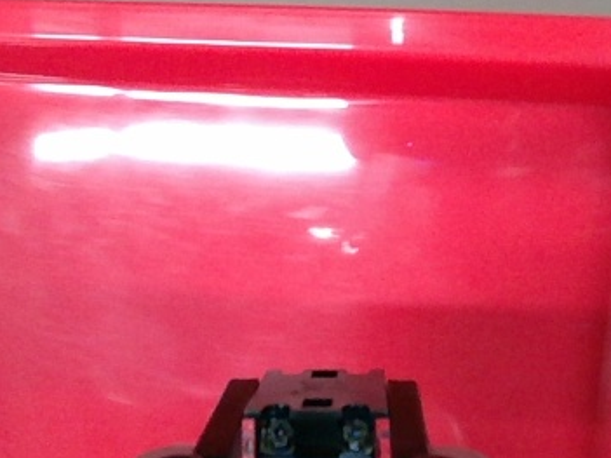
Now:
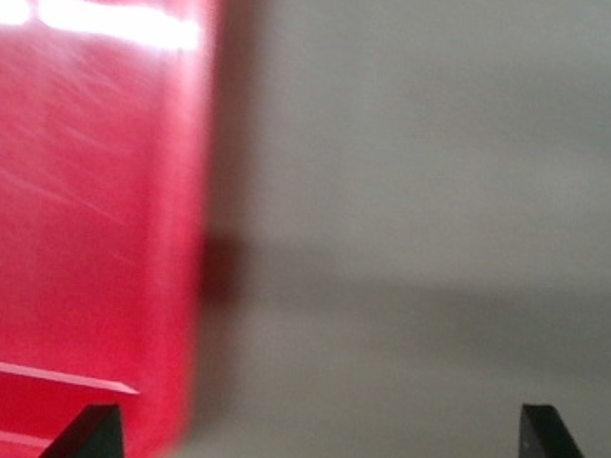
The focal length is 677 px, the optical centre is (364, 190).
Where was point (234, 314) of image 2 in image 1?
out of view
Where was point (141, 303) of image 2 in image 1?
out of view
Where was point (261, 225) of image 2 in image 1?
out of view
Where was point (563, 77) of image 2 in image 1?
out of view
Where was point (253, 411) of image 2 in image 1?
out of view
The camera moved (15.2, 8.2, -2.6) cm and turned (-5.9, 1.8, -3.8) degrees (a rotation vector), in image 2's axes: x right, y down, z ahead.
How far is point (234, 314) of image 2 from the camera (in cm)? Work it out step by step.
In image 1: out of view, so can't triangulate
Depth by eye ≈ 27.6 cm
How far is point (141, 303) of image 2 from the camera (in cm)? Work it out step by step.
In image 1: out of view, so can't triangulate
Depth by eye ≈ 27.6 cm
